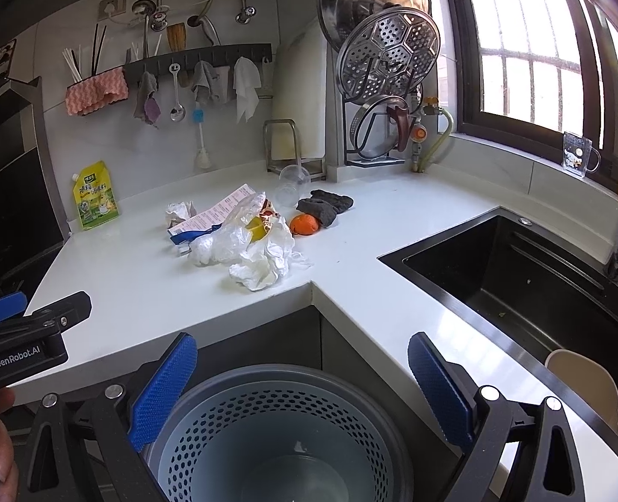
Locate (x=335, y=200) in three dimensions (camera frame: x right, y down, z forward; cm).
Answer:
(4.9, -9.4, 48.7)

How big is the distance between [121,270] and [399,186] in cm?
62.6

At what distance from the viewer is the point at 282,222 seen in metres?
0.34

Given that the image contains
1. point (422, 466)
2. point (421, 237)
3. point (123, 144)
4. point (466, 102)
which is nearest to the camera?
point (422, 466)

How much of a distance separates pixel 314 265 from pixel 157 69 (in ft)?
2.17

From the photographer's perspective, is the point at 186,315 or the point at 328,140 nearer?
the point at 186,315

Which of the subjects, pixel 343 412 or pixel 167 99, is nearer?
pixel 343 412

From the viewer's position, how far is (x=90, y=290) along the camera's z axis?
30.2cm

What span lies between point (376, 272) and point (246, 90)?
23.71 inches

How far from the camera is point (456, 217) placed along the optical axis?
1.498 ft

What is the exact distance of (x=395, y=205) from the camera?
508 mm

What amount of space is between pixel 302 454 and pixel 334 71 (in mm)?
769

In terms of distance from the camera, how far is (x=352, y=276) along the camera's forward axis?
1.007 ft

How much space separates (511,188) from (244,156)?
2.539 feet

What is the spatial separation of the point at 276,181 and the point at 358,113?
0.28 meters

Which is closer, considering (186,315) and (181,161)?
(186,315)

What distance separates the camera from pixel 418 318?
24.0 cm

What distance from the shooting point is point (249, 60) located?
1.928 ft

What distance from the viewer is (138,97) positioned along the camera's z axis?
47.6cm

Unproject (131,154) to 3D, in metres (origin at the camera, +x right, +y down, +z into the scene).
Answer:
(-0.498, -0.286, 0.588)

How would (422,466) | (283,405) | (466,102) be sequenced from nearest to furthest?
(422,466)
(283,405)
(466,102)

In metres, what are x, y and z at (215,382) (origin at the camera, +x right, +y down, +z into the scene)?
(-0.106, 0.149, 0.258)

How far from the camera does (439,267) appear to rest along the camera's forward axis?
393 mm
